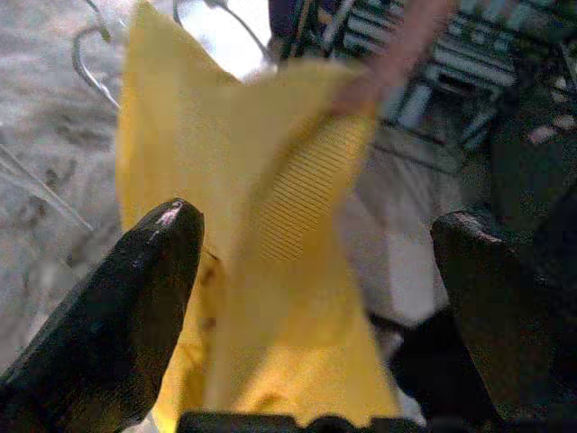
Of the spot at 89,130 and the spot at 70,310, the camera is closer to the spot at 70,310.
The spot at 534,302 sits 6.6cm from the camera.
The depth gap between the spot at 559,274 and the farther spot at 22,336 is 68.8cm.
Measured in 3D, the distance from the spot at 525,355 to the spot at 68,123 is 122.0cm.
From the viewpoint, the spot at 68,123 is farther than the spot at 525,355 by approximately 98.1cm.
The direct distance between the spot at 70,310 and the spot at 22,336 works out to 89.2cm.
